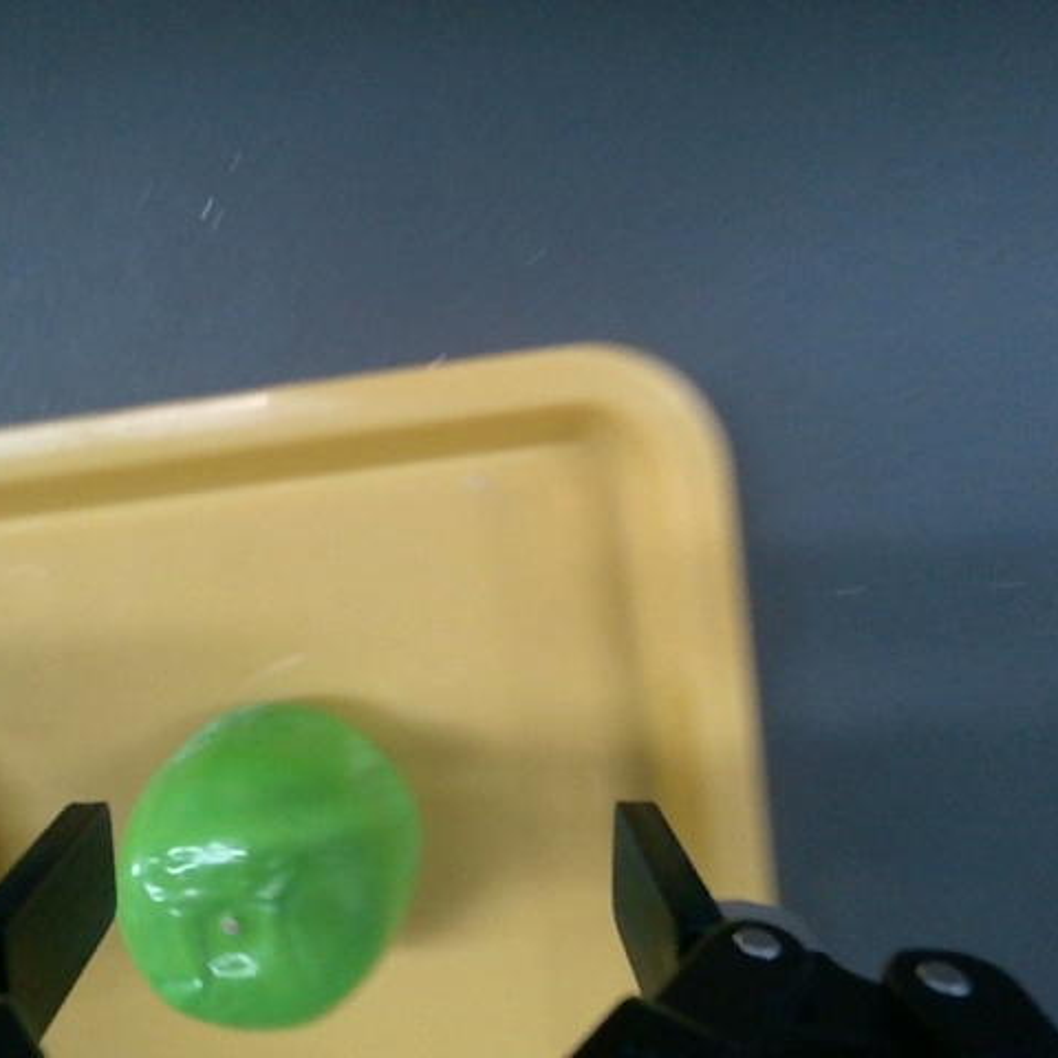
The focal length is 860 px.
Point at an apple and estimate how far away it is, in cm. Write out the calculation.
Pixel: (272, 865)
Endpoints: (180, 1010), (350, 726)
Span in pixels = sqrt((350 - 180)**2 + (1010 - 726)**2) = 331 px
Real span ~ 7.7 cm
Distance from the camera = focal length * real span / span in pixels = 860 * 7.7 / 331 = 20.0 cm
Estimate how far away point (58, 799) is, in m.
0.27
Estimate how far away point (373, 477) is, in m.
0.25
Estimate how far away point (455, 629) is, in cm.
25.1
